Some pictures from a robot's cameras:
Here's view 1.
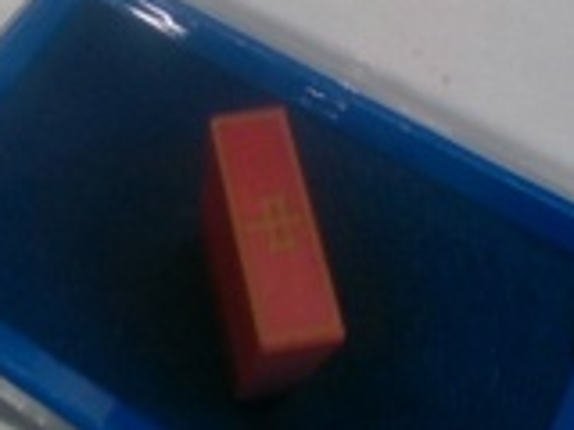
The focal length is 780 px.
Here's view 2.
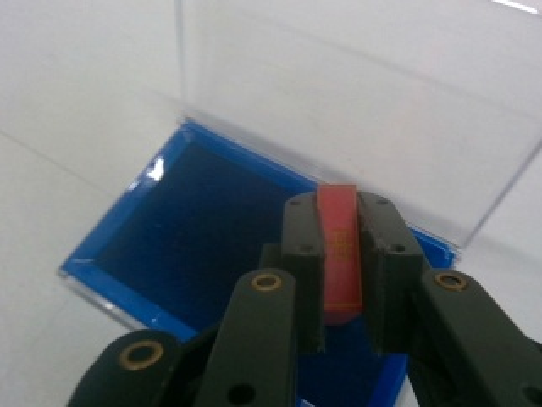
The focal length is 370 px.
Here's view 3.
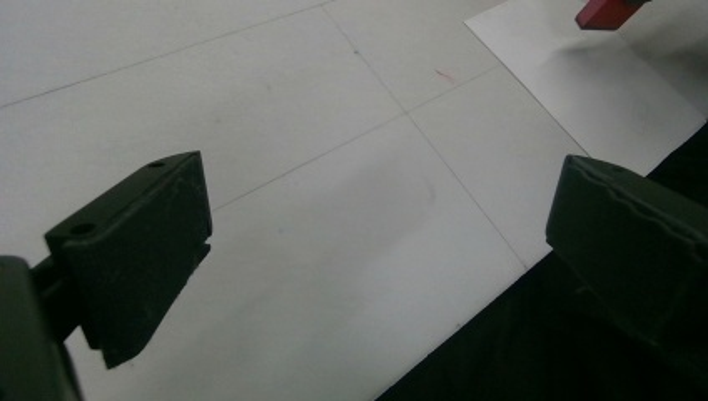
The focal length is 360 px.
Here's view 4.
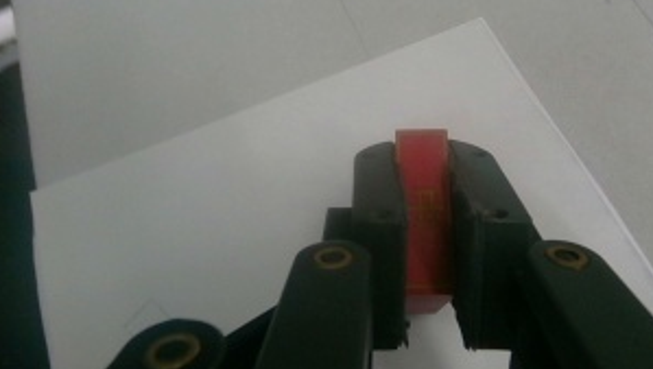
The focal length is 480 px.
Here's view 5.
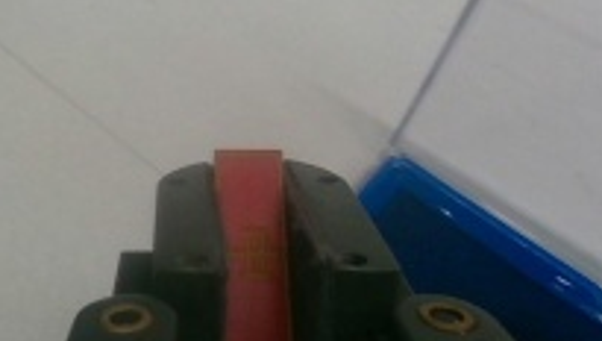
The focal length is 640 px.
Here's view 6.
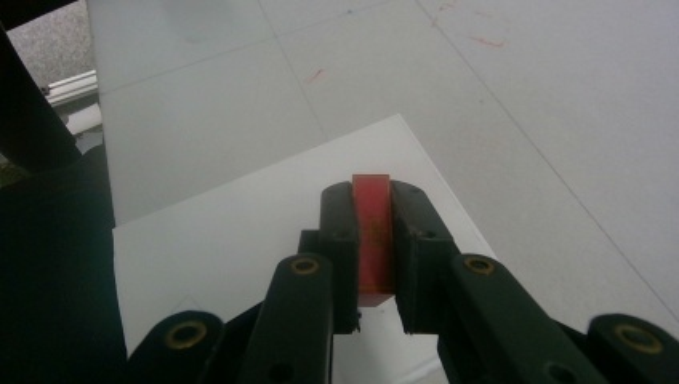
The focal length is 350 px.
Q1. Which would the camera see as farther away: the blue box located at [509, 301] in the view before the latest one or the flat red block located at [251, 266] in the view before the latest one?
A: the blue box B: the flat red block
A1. A

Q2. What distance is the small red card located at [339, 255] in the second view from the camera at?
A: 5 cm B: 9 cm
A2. B

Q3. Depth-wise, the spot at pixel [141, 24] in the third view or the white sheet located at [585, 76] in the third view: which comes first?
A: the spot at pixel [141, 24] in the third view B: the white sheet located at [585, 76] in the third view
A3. A

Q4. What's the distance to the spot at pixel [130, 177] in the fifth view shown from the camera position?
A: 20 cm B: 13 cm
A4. A

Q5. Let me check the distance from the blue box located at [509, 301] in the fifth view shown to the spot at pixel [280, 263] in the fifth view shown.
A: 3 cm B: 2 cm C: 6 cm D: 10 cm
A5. D

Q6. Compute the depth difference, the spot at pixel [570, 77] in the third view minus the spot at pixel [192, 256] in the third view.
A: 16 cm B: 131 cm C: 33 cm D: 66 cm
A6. A

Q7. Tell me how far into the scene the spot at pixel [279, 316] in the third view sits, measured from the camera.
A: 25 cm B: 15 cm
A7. B

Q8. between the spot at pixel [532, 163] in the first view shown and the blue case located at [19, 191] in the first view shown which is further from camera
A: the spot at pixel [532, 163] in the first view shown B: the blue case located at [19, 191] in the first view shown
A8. A

